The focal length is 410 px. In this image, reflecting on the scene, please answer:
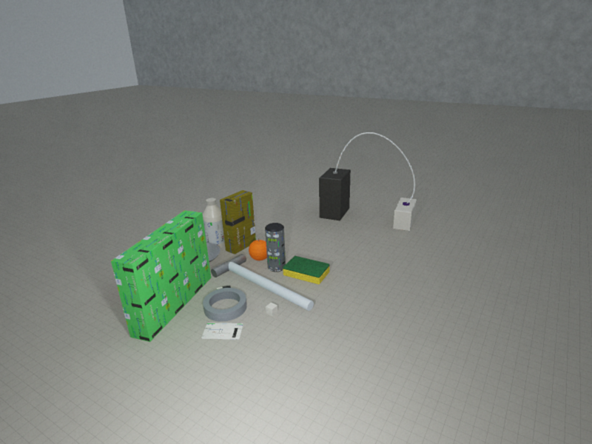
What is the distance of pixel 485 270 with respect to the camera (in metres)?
1.13

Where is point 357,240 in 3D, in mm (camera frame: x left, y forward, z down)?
(-198, 1316, 59)

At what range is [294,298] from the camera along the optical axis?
1.00 metres

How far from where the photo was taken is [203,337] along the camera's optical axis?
0.91 metres

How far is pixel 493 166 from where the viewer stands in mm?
1964

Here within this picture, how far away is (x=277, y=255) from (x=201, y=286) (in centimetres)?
22.0

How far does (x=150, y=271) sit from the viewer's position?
34.47 inches

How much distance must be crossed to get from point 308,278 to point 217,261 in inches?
11.70

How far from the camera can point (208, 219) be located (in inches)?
49.11

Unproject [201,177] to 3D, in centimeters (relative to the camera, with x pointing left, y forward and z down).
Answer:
(45.3, 194.7, -21.5)

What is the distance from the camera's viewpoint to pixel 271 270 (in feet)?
3.77

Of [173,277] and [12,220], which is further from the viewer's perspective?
[12,220]

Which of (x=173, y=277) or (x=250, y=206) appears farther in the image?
(x=250, y=206)

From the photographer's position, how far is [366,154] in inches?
87.67

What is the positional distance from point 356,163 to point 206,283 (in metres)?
1.20

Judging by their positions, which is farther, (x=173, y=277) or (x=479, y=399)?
(x=173, y=277)

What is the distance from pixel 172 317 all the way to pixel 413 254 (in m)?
0.71
